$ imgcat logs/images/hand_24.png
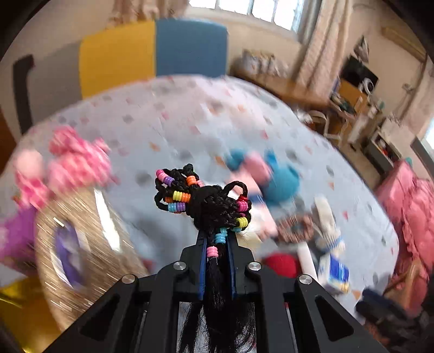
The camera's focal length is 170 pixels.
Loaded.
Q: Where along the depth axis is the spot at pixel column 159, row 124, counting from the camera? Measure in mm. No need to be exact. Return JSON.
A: {"value_mm": 411}
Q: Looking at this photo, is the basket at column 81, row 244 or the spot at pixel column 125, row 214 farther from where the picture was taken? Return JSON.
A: {"value": "spot at pixel column 125, row 214"}
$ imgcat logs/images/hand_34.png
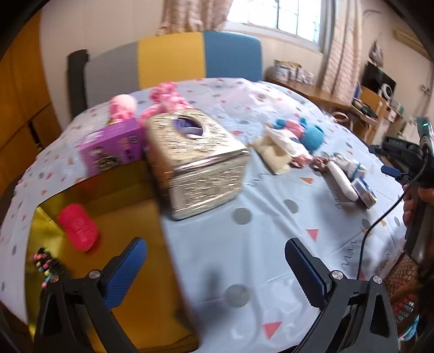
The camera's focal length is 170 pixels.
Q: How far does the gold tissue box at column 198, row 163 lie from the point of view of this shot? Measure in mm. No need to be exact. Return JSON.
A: {"value_mm": 186}
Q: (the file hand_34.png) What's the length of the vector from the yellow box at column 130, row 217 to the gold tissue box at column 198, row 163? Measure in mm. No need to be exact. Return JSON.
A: {"value_mm": 151}
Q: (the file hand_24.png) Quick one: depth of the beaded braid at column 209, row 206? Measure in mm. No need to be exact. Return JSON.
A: {"value_mm": 119}
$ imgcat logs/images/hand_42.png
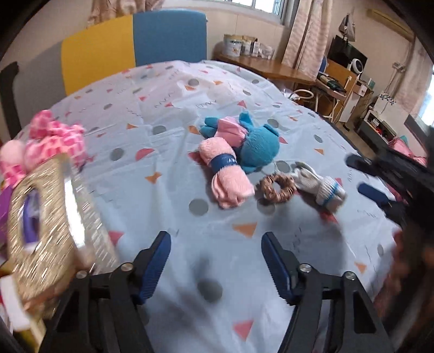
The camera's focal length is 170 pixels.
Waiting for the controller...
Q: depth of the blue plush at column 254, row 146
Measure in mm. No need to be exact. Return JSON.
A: {"value_mm": 251}
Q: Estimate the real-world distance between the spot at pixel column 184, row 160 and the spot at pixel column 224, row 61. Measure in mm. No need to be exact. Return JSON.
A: {"value_mm": 966}
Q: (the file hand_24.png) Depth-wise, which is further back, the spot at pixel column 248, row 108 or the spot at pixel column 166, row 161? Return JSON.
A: {"value": "spot at pixel column 248, row 108"}
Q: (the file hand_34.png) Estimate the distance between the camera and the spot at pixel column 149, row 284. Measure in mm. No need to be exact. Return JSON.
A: {"value_mm": 177}
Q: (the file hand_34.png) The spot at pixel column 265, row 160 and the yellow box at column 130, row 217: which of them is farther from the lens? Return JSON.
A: {"value": "spot at pixel column 265, row 160"}
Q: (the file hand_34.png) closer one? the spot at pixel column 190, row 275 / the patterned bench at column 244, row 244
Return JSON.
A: {"value": "spot at pixel column 190, row 275"}
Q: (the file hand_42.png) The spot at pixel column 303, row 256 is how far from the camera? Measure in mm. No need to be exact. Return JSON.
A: {"value_mm": 199}
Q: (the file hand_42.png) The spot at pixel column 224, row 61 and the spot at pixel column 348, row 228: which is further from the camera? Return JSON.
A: {"value": "spot at pixel column 224, row 61"}
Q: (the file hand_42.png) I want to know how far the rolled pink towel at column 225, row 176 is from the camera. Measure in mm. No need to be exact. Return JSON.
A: {"value_mm": 228}
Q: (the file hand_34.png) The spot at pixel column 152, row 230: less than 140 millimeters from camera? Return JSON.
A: {"value": false}
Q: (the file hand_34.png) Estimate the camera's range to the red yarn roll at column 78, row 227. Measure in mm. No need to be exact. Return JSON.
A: {"value_mm": 188}
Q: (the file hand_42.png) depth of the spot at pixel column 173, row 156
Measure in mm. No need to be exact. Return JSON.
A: {"value_mm": 280}
